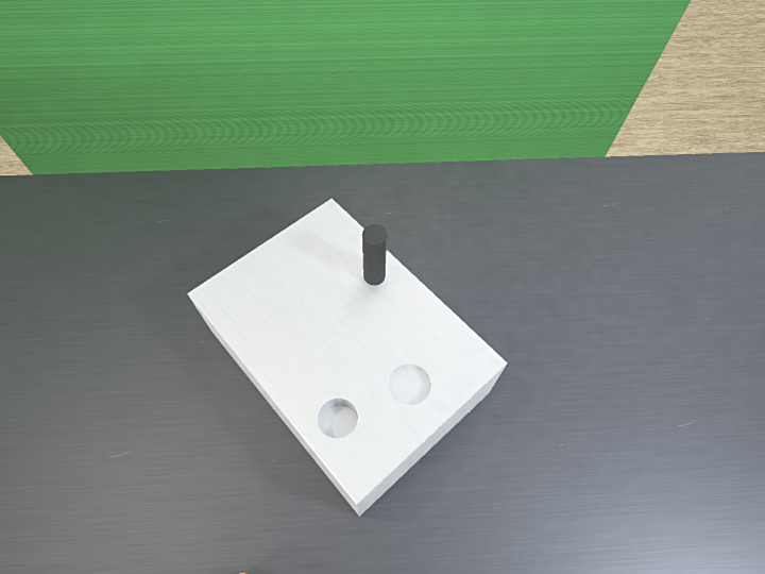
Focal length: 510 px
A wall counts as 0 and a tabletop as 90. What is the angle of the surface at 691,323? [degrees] 90
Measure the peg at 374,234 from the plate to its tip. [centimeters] 3.7
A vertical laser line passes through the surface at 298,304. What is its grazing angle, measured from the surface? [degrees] 90
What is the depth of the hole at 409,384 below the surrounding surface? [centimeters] 0.5
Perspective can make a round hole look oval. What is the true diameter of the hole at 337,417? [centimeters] 1.8
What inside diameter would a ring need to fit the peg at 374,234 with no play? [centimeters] 1.2
